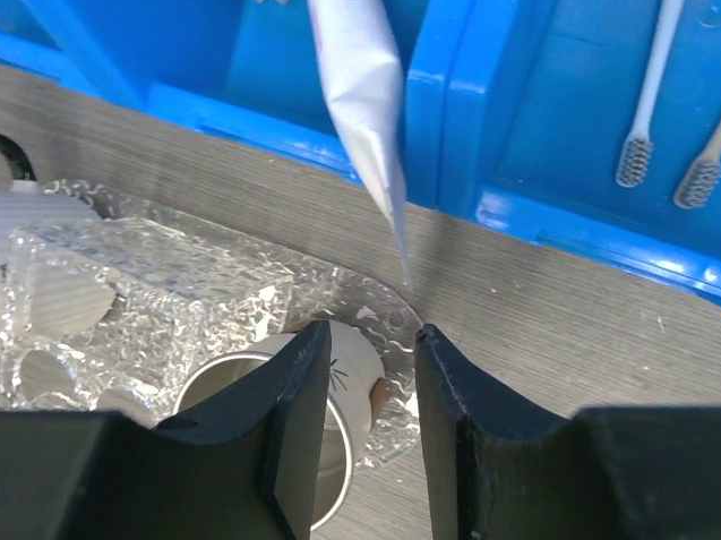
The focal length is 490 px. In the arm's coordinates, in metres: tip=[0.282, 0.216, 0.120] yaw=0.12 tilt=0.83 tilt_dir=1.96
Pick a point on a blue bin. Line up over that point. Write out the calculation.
Blue bin: pixel (559, 63)
Spot straight below the gripper: (430, 293)
Gap right in the picture ≈ 0.059 m
Gap up in the picture ≈ 0.108 m
Picture right, in the arm's axes = (cos(yaw), sin(yaw)) = (cos(0.12), sin(0.12)) = (0.993, 0.120)
Picture up, in the arm's axes = (-sin(yaw), cos(yaw)) = (-0.120, 0.993)
Move = gap right × picture right + gap up × picture up = 0.059 × (0.993, 0.120) + 0.108 × (-0.120, 0.993) = (0.046, 0.114) m
New position = tip + move = (0.282, 0.216) + (0.046, 0.114) = (0.328, 0.330) m
Distance to move = √(0.046² + 0.114²) = 0.123 m
Lined up before the move (within 0.02 m)? 0.123 ≥ 0.02, so no
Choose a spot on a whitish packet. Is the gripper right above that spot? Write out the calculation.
Whitish packet: pixel (359, 61)
Spot straight below the gripper: (430, 293)
Gap right in the picture ≈ -0.014 m
Gap up in the picture ≈ 0.093 m
Picture right, in the arm's axes = (cos(yaw), sin(yaw)) = (cos(0.12), sin(0.12)) = (0.993, 0.120)
Picture up, in the arm's axes = (-sin(yaw), cos(yaw)) = (-0.120, 0.993)
Move = gap right × picture right + gap up × picture up = -0.014 × (0.993, 0.120) + 0.093 × (-0.120, 0.993) = (-0.025, 0.091) m
New position = tip + move = (0.282, 0.216) + (-0.025, 0.091) = (0.257, 0.307) m
Distance to move = √((-0.025)² + 0.091²) = 0.094 m
Lined up (within 0.02 m)? 0.094 ≥ 0.02, so no
